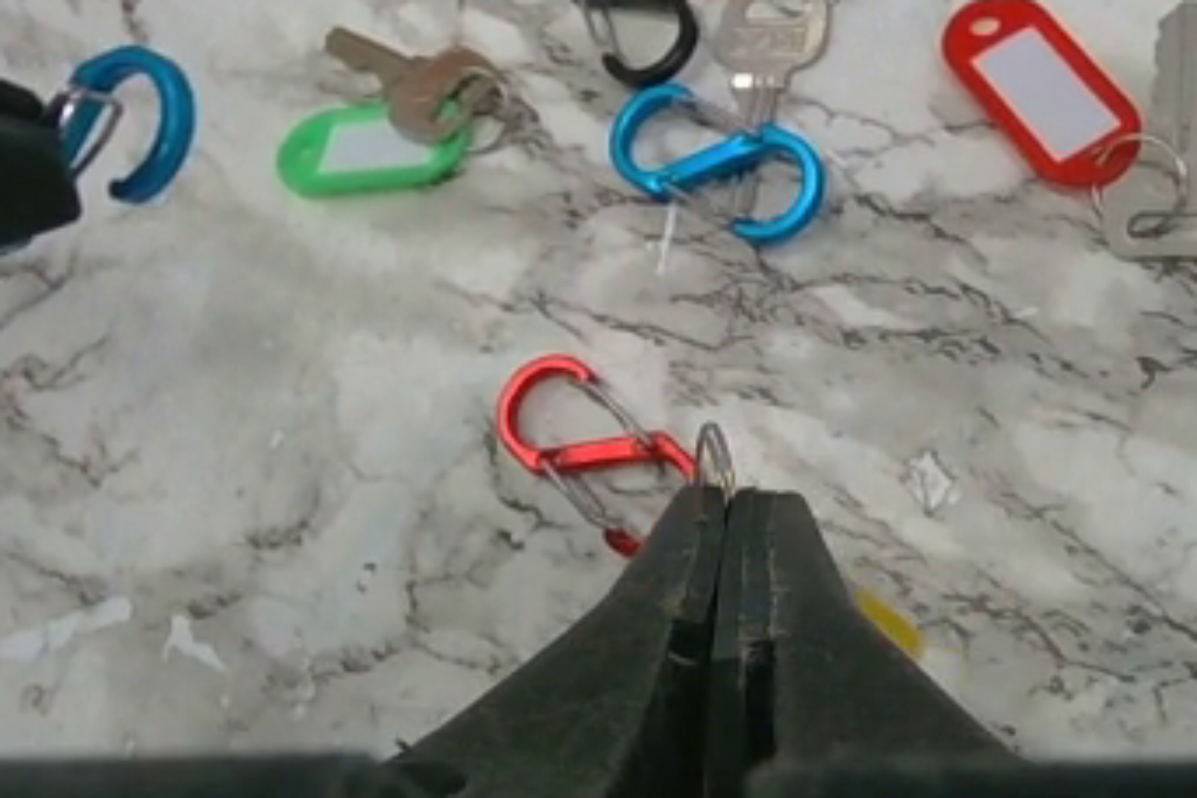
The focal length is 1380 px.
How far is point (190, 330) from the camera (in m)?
0.31
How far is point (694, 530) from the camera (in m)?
0.13
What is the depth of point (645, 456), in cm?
25.9
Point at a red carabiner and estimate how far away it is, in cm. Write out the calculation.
Position in the image: (561, 463)
Opposite edges: (554, 485), (624, 407)
Apparent size = √((624 − 554)² + (485 − 407)²) = 105 px
Actual size ≈ 2.0 cm
Depth = focal length × actual size / apparent size = 1380 × 2.0 / 105 = 26.3 cm
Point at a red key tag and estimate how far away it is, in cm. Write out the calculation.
Position in the image: (1076, 127)
Opposite edges: (1001, 127), (1085, 53)
Apparent size = √((1085 − 1001)² + (127 − 53)²) = 112 px
Actual size ≈ 2.2 cm
Depth = focal length × actual size / apparent size = 1380 × 2.2 / 112 = 27.1 cm
